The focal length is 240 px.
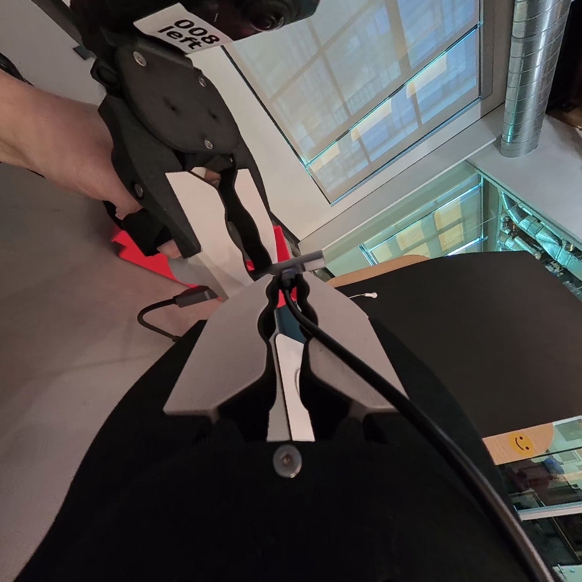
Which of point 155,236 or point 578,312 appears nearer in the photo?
point 155,236

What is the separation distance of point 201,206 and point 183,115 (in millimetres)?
48

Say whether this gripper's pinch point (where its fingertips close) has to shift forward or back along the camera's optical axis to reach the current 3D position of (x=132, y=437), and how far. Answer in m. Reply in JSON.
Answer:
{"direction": "back", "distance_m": 0.087}

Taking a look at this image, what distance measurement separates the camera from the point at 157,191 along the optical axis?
11.3cm

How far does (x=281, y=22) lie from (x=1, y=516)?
1.045 feet

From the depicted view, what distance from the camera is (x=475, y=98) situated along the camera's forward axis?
9.293 feet

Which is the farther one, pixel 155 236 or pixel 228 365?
pixel 155 236

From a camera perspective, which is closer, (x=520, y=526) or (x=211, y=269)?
(x=520, y=526)

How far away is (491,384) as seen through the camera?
1.129ft

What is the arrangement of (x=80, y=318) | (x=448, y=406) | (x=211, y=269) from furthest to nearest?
(x=80, y=318) > (x=211, y=269) > (x=448, y=406)

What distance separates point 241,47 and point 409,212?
267.6 centimetres

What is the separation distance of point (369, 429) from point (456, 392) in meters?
0.37

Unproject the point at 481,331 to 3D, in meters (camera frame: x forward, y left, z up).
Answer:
(0.390, -0.304, -0.065)

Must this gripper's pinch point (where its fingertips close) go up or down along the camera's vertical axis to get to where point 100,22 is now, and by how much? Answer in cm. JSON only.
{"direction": "up", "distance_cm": 11.5}

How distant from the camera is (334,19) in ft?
6.94

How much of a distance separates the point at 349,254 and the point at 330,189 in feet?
4.57

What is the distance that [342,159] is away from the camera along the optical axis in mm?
3091

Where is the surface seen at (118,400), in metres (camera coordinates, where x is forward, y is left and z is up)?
(0.233, 0.165, -0.105)

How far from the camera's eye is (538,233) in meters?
3.00

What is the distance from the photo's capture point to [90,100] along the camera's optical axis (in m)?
0.41

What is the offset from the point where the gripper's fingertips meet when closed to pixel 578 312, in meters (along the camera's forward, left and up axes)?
(0.269, -0.489, -0.042)

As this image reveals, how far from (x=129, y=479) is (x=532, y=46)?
329.5 centimetres

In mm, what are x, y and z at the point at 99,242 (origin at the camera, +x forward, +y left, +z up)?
(297, 233, 59)

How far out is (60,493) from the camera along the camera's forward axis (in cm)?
17.7

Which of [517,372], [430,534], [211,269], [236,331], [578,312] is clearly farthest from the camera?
[578,312]

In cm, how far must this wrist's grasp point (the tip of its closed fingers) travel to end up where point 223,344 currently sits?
7.0

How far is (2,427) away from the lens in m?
0.17
